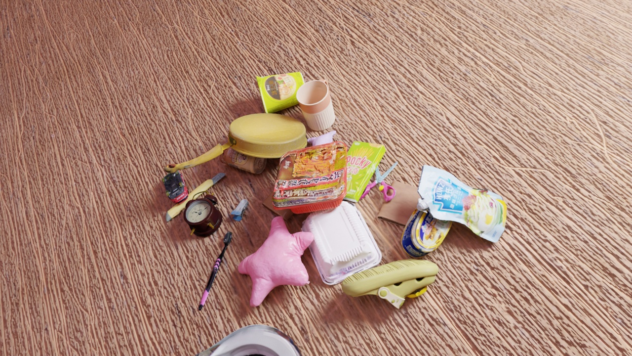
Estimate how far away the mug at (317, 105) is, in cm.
117.4
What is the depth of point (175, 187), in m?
1.14
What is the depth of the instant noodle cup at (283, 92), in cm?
123.5
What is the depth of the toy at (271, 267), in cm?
95.6
